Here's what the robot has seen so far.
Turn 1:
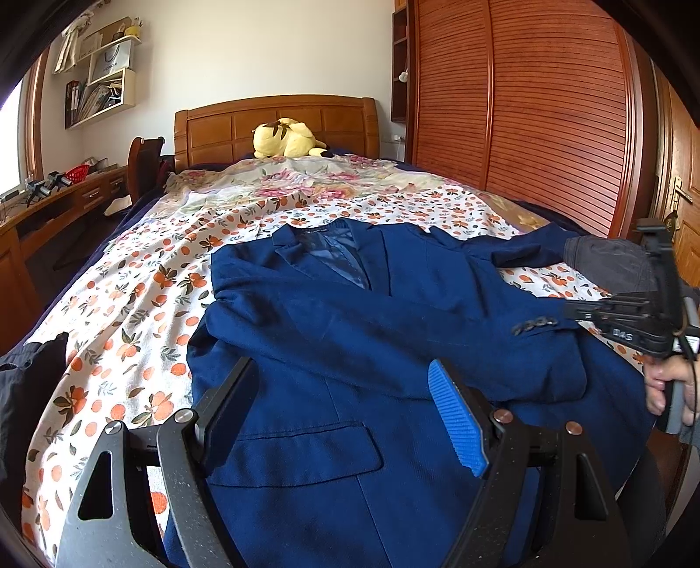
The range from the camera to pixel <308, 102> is 57.8 inches.
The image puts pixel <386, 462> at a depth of 6.2 inches.
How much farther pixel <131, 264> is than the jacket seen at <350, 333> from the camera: 5.7 inches.
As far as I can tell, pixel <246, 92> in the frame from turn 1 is 53.0 inches from the camera.
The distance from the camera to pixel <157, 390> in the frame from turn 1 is 8.4 inches.
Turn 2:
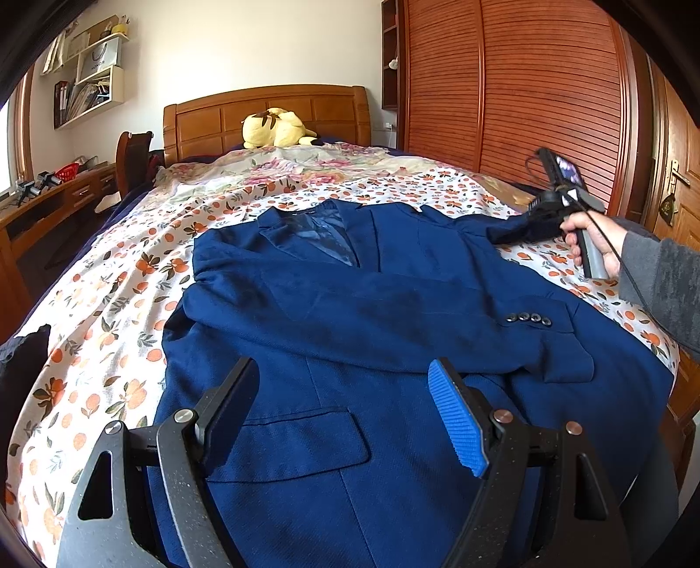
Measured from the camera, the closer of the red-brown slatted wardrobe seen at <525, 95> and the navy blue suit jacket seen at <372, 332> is the navy blue suit jacket.
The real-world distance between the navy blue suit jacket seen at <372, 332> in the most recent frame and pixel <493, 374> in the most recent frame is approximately 4.4 inches.
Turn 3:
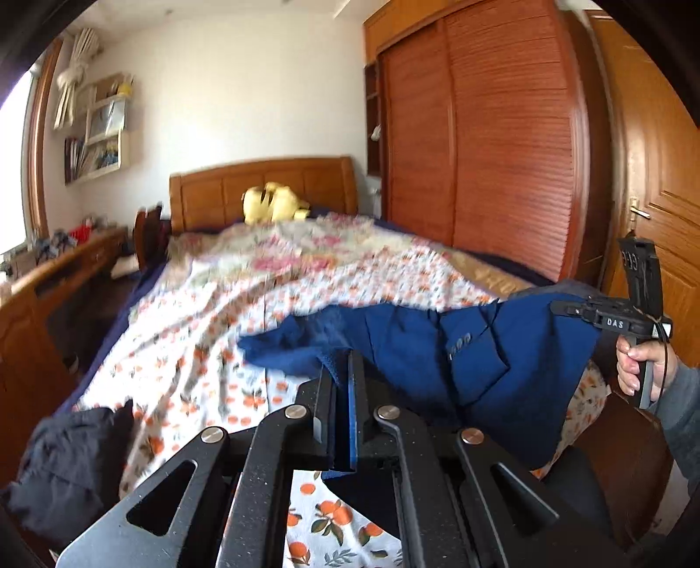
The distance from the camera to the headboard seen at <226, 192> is 65.9 inches.
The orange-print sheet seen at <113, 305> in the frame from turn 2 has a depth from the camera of 10.5 inches.
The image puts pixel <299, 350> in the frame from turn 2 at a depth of 8.5 inches.
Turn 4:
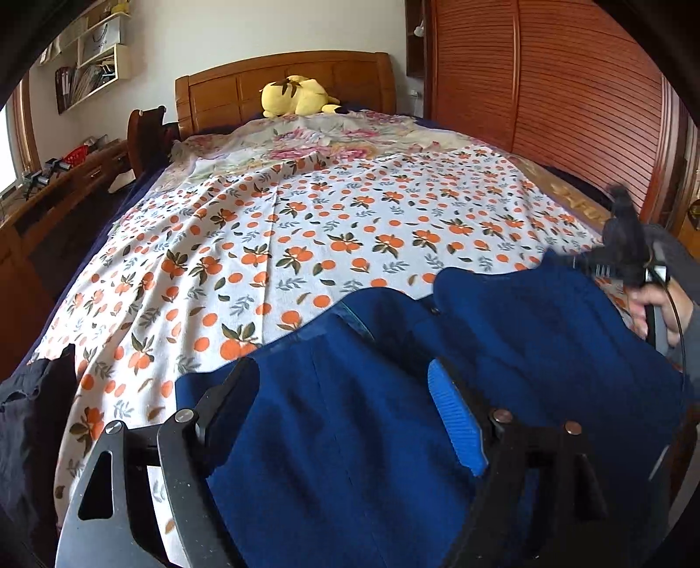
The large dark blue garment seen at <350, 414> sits 7.4 inches from the camera.
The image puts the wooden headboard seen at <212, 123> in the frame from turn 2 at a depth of 51.6 inches.
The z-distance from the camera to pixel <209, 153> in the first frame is 55.4 inches.
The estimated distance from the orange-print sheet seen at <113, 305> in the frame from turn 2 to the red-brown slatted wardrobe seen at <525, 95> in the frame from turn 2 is 50.2 inches.
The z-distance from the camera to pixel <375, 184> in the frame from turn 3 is 84.7 inches.
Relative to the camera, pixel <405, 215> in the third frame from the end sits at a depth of 18.8 inches.
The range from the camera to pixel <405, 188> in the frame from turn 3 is 63.2 inches.
